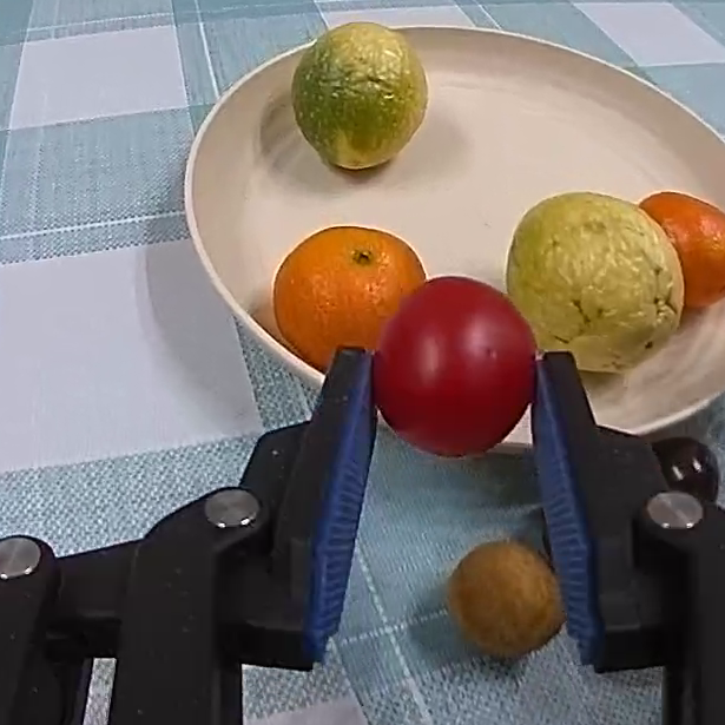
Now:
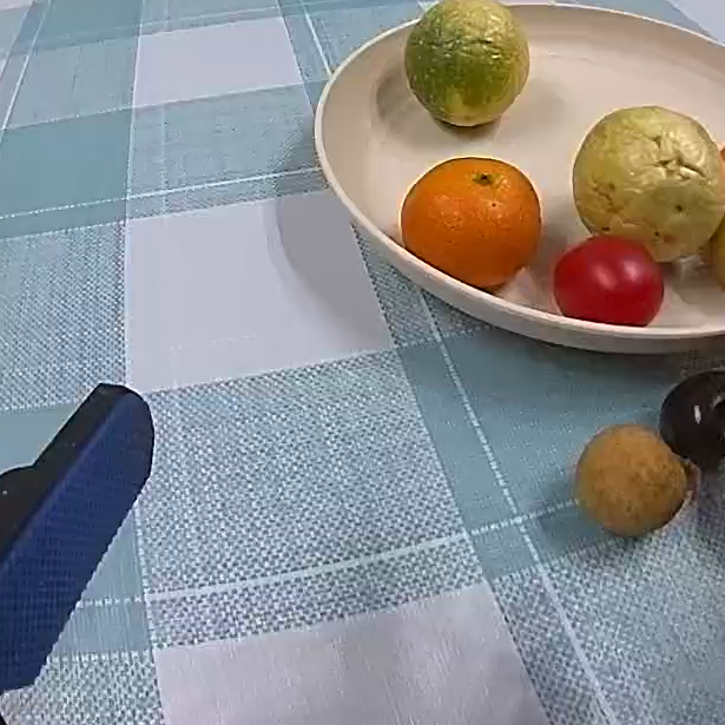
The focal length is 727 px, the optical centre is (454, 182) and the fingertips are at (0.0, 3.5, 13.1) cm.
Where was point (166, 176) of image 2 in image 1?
[36, 214]
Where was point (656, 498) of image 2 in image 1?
[531, 627]
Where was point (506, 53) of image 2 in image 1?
[400, 93]
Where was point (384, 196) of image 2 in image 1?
[259, 253]
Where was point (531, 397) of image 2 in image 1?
[406, 492]
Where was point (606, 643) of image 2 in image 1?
out of view
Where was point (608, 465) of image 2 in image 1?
[481, 589]
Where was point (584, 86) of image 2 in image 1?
[489, 121]
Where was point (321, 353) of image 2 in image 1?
[185, 433]
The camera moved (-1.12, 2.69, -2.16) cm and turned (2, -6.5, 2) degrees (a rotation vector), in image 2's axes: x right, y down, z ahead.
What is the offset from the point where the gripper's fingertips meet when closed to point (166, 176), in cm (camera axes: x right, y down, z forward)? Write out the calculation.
Same point in image 1: (36, 214)
Lens distortion: too large to triangulate
Depth ≈ 26.7 cm
Right of the camera ≈ -11.2 cm
Down from the camera ≈ -0.2 cm
Offset = (right, down, depth) - fingertips = (-11.2, -0.2, 26.7) - (0.0, 3.5, 13.1) = (-11.2, -3.7, 13.6) cm
Is that point where the fingertips would close? no
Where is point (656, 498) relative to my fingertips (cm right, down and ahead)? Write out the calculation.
Same point in image 1: (531, 627)
Lens distortion: too large to triangulate
Depth ≈ 15.0 cm
Right of the camera ≈ 4.6 cm
Down from the camera ≈ 7.2 cm
Offset = (right, down, depth) - fingertips = (4.6, 7.2, 15.0) - (0.0, 3.5, 13.1) = (4.6, 3.7, 1.9) cm
Is that point where the fingertips would close? no
